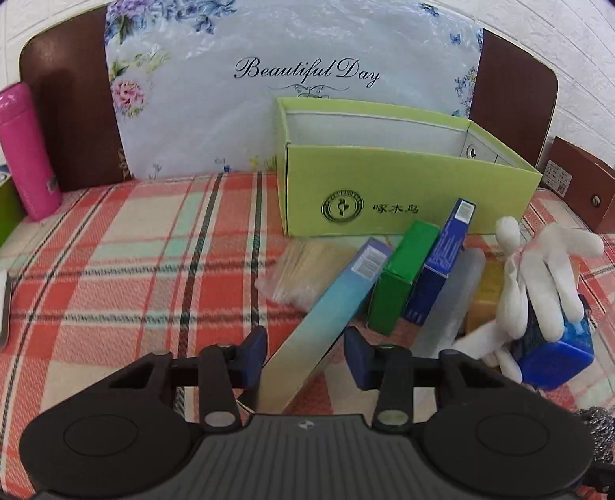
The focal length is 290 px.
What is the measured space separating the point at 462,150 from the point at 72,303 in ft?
1.663

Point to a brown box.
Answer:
(586,185)

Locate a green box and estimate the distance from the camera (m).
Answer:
(404, 279), 0.156 m

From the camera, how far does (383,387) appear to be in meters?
0.073

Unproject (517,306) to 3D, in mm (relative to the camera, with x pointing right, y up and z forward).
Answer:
(132, -33, 146)

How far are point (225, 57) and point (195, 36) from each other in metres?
0.045

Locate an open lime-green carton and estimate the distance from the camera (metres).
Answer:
(408,181), 0.230 metres

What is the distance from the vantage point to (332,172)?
0.717ft

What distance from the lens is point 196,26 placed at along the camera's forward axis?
23.7 cm

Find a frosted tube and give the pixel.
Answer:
(456, 303)

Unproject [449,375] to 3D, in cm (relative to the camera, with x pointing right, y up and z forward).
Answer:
(4.4, -3.8, 7.6)

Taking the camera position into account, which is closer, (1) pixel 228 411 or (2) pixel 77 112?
(1) pixel 228 411

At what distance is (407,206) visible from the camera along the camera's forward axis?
9.85 inches

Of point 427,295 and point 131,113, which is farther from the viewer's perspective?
point 131,113

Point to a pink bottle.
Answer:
[26, 153]

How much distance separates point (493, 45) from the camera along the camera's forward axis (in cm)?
28.0

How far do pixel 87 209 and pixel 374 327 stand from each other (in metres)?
0.345

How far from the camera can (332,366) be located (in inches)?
6.88

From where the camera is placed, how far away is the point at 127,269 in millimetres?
218

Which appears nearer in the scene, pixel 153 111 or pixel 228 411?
pixel 228 411

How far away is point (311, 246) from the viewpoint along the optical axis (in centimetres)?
24.9

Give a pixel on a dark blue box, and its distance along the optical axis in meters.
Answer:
(444, 271), 0.165 meters

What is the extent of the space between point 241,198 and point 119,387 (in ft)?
0.837
